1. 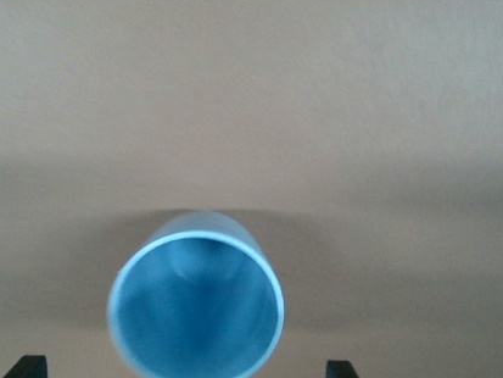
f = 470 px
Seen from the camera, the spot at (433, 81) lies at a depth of 297 millimeters.
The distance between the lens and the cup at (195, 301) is 289 millimeters.
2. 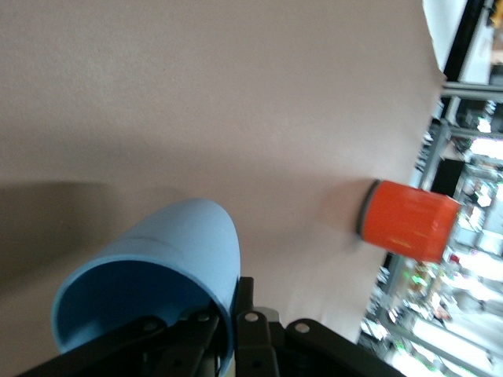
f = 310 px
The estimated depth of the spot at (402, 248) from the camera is 721 millimeters.
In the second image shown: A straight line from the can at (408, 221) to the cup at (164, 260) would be 699 millimeters long.
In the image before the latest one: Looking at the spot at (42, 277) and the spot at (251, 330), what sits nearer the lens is the spot at (251, 330).
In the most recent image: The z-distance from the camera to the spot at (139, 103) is 240 millimeters.
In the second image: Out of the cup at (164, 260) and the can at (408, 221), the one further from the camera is the can.
